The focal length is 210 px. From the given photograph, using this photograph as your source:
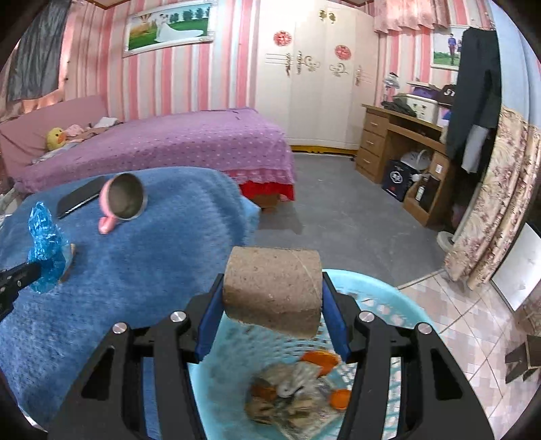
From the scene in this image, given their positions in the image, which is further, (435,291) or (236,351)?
(435,291)

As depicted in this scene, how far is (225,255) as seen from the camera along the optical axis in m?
0.319

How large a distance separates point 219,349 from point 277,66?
2451 mm

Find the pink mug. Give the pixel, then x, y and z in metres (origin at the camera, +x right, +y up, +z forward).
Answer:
[123,200], at (-0.264, 0.040, 0.304)

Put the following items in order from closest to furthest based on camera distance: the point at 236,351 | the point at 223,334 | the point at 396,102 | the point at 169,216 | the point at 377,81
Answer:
the point at 223,334 → the point at 236,351 → the point at 169,216 → the point at 396,102 → the point at 377,81

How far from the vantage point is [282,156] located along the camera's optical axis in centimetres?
99.0

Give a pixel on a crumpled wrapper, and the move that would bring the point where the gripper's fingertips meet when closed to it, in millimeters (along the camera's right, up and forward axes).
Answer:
(291,399), offset (30, -243, 109)

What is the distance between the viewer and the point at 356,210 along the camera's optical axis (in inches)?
53.98

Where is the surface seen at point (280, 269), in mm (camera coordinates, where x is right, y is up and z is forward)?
(5, -26, 114)

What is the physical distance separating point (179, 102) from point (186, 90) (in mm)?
187

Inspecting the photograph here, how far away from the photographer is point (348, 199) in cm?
148.9

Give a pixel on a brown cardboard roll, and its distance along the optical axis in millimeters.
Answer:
(272, 291), 107 millimeters

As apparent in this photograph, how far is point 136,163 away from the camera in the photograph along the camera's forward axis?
0.861 m

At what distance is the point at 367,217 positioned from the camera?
1.306 meters

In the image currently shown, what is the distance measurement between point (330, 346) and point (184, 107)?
3015 mm

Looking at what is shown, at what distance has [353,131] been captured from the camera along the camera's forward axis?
2375 millimetres

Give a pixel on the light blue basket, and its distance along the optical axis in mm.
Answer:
(389, 298), 205 mm

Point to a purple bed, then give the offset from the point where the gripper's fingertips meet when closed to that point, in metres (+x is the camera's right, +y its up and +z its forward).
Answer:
(169, 146), offset (-0.492, 0.404, 0.742)

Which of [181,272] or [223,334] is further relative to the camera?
[181,272]

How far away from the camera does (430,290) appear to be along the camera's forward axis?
777 mm

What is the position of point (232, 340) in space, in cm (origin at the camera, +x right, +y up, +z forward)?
(-4.0, -12.3, 18.9)

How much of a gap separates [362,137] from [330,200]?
3.314ft
